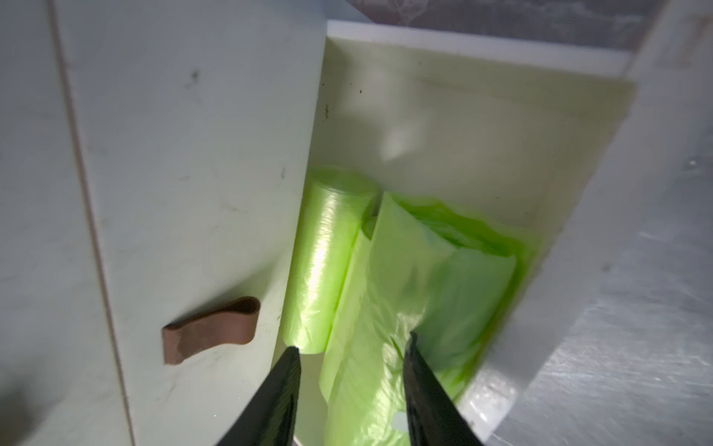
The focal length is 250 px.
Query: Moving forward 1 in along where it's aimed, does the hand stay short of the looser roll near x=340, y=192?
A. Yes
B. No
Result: A
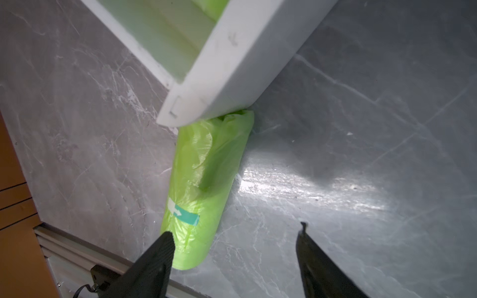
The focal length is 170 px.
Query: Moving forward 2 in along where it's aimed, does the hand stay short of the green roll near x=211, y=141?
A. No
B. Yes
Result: A
